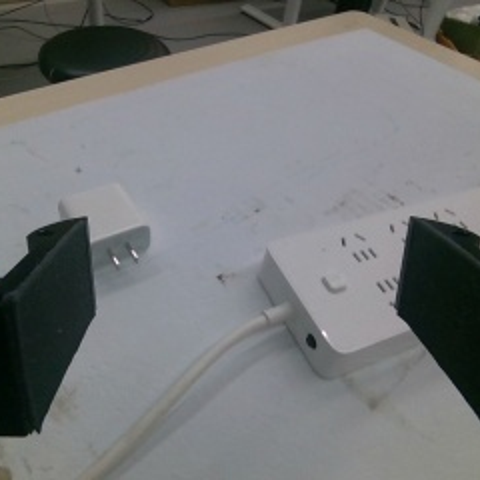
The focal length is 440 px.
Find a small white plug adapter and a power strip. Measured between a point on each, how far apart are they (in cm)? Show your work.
Small white plug adapter: at (103, 205), depth ≈ 29.2 cm
Power strip: at (331, 271), depth ≈ 26.7 cm
Difference in the image plane ≈ 15.2 cm
Depth difference = 29.2 − 26.7 = 2.5 cm
Total distance = √(difference in the image plane² + depth difference²) = √(15.2² + 2.5²) = 15.4 cm
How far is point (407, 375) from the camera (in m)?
0.257
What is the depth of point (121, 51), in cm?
100.5
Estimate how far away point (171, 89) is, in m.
0.465
